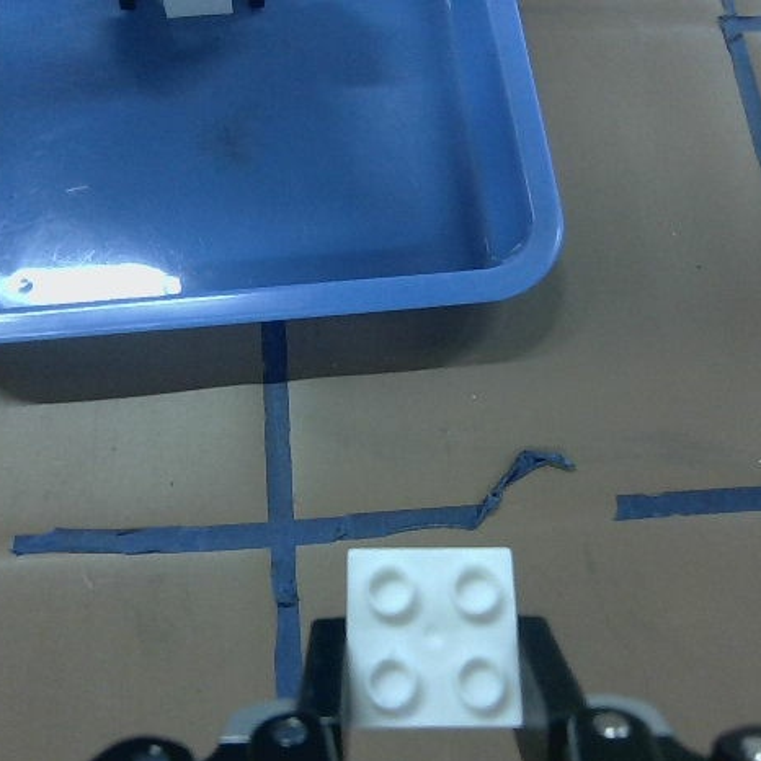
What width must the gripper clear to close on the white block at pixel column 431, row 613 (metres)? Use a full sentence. A gripper closing on the white block at pixel column 431, row 613 needs an opening of about 0.031 metres.
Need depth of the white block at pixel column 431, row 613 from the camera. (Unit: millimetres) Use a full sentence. The white block at pixel column 431, row 613 has a depth from the camera of 142 millimetres.
